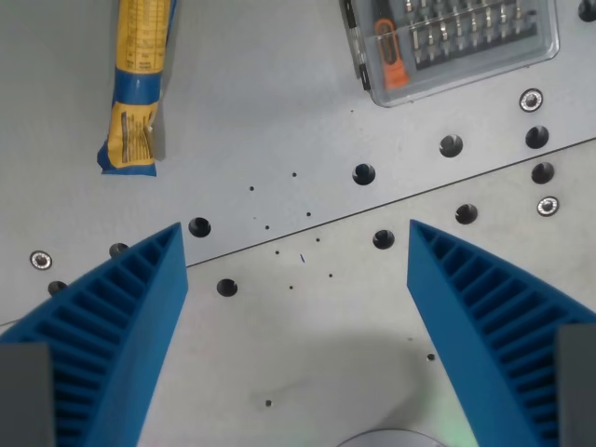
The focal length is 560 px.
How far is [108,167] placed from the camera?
16.28 inches

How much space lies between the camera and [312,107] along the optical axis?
1.399 feet

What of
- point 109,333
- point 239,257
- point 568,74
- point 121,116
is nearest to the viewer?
point 109,333

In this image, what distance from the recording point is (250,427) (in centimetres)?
56.4

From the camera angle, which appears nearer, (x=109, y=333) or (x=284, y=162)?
(x=109, y=333)

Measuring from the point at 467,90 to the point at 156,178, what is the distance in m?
0.248

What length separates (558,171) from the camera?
0.456 m

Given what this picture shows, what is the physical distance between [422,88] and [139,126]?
202 mm

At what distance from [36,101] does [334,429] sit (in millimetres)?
402

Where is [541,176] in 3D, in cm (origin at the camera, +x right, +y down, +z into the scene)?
(19.4, -4.2, 45.7)

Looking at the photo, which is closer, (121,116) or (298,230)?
(121,116)

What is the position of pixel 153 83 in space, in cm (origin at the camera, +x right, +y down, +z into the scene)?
(-10.1, -10.0, 38.9)

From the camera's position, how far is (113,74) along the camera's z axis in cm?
41.2

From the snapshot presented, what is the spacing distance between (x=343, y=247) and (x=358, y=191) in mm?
52

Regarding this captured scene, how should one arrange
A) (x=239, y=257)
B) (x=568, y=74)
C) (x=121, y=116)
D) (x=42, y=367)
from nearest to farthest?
(x=42, y=367) → (x=121, y=116) → (x=568, y=74) → (x=239, y=257)

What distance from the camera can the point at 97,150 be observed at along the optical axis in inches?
17.17

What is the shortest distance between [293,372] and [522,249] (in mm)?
235

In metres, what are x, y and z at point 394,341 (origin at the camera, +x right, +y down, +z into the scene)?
(0.087, 0.104, 0.523)

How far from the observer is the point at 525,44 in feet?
1.303

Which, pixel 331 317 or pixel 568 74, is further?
pixel 331 317

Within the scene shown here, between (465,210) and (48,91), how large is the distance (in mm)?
336

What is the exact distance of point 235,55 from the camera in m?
0.409

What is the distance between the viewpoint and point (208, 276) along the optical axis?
0.488 m
